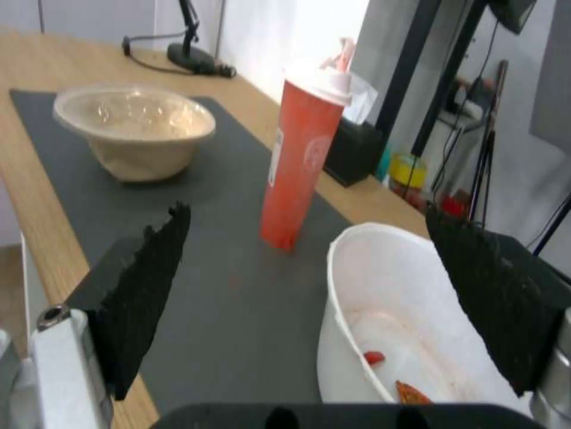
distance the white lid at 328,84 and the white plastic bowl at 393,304 About 8.6 inches, straight-line.
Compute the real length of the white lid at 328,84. around 2.9 inches
